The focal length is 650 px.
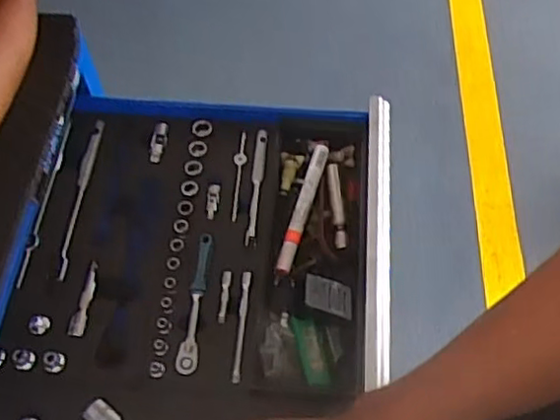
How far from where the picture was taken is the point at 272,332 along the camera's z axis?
584 millimetres

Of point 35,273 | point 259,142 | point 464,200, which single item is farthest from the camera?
point 464,200

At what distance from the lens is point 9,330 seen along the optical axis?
571 millimetres

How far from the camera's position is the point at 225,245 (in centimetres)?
61.0

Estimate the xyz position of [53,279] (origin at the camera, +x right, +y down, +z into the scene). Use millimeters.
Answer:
(-207, 64, 601)

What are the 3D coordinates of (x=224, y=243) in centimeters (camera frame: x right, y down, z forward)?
(-5.2, 3.1, 61.0)

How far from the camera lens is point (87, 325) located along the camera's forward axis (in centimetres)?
57.9

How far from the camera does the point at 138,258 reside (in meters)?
0.608

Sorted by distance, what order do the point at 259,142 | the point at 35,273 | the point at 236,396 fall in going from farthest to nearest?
the point at 259,142, the point at 35,273, the point at 236,396

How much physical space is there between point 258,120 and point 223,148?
0.047 metres

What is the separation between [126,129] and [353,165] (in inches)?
9.51

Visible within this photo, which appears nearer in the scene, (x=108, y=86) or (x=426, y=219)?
(x=426, y=219)

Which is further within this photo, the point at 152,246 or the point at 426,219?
the point at 426,219

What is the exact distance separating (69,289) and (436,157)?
177.9 cm

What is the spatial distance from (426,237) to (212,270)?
1763mm

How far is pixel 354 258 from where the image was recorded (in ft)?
2.030

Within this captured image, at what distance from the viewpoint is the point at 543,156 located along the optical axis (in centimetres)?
183.7

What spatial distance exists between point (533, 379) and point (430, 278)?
196.6 centimetres

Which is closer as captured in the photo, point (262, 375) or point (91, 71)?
point (262, 375)

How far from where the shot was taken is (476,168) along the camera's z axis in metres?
1.800

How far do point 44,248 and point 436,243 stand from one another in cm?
183.0

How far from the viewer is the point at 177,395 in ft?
1.775

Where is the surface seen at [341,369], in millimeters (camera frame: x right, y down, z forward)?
(55, 141, 572)
